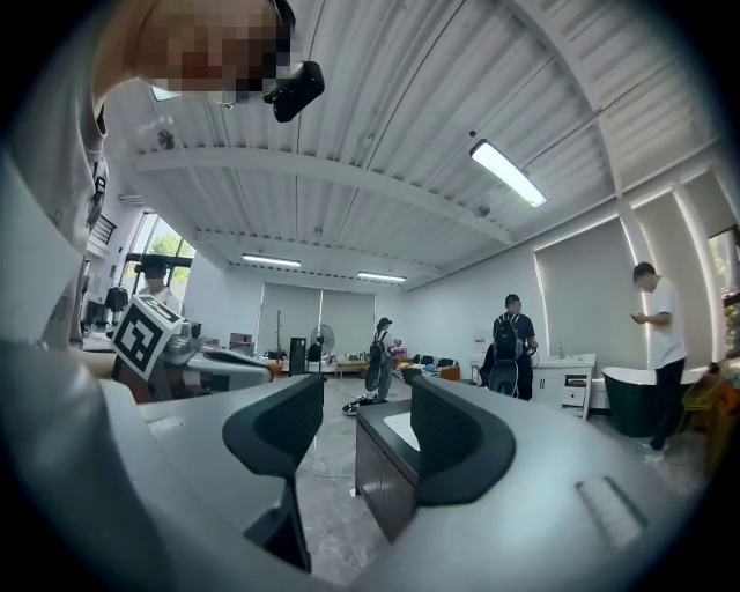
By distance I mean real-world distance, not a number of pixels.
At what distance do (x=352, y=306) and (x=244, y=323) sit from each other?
307.3cm

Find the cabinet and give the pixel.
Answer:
(382,474)

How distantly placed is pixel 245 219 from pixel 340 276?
10.247 feet

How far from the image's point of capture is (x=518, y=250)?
249.6 cm

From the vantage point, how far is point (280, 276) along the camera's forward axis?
4631mm

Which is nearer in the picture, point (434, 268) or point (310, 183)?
point (310, 183)

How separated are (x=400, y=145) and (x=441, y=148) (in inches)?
14.98

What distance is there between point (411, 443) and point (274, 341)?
462.2cm

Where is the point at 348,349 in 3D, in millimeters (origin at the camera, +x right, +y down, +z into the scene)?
(-586, 1733, 4974)

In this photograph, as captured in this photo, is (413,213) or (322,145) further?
(413,213)

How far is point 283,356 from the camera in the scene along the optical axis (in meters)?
4.236

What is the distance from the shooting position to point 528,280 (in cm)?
230.6

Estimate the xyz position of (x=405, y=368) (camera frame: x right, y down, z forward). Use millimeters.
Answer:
(895, 1889, 4012)

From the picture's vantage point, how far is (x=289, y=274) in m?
4.731

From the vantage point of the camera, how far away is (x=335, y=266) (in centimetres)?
426.3

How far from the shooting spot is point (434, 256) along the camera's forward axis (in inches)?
140.13

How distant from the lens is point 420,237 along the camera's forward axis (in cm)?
288.3

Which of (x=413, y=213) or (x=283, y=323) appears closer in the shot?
(x=413, y=213)
